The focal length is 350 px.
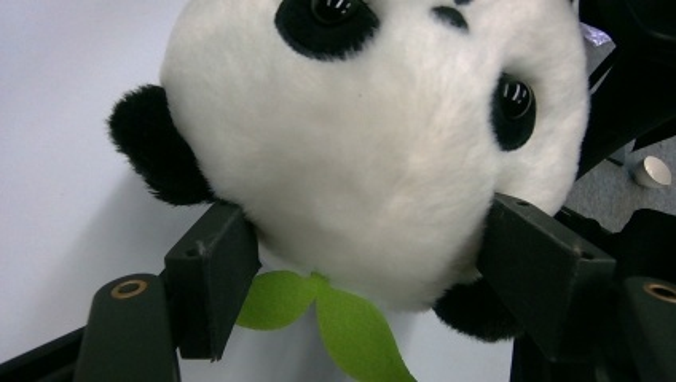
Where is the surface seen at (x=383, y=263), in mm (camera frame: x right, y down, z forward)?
(14, 22, 108)

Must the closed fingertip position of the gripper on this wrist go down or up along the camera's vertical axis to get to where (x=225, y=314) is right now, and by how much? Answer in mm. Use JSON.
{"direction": "down", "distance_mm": 20}

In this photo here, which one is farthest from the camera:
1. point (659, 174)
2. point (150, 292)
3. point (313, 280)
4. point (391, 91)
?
point (659, 174)

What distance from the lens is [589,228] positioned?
351mm

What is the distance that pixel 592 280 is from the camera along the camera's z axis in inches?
2.53

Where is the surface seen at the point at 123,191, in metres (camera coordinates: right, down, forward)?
(-0.093, 0.000, 0.149)

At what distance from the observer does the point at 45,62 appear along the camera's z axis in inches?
6.43

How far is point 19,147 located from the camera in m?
0.146

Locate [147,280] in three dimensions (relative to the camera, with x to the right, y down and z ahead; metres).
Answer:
(-0.037, 0.017, 0.066)

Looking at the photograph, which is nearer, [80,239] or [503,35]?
[503,35]

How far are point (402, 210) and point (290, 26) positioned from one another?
0.058 m

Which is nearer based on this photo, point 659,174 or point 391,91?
point 391,91

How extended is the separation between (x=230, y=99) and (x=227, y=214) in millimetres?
31

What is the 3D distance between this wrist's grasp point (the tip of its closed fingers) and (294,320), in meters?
0.054

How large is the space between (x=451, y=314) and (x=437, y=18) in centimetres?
8.2

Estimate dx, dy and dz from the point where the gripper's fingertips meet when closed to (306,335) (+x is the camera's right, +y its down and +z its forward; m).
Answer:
(-0.023, 0.053, 0.031)

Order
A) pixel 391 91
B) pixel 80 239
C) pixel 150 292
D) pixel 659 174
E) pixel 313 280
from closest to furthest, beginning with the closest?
pixel 150 292 < pixel 391 91 < pixel 313 280 < pixel 80 239 < pixel 659 174

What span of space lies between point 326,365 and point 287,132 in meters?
0.100

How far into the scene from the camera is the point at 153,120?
0.085 metres

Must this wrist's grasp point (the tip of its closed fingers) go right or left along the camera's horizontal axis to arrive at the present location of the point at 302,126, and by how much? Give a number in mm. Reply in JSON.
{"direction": "left", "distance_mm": 19}

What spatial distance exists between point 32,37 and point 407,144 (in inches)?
7.58

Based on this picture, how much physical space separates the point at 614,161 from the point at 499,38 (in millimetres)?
1524

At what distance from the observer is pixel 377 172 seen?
0.096 m

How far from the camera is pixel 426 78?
89 millimetres

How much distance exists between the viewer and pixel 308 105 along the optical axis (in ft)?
0.298

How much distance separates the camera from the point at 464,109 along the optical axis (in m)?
0.093

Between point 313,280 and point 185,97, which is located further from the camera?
point 313,280
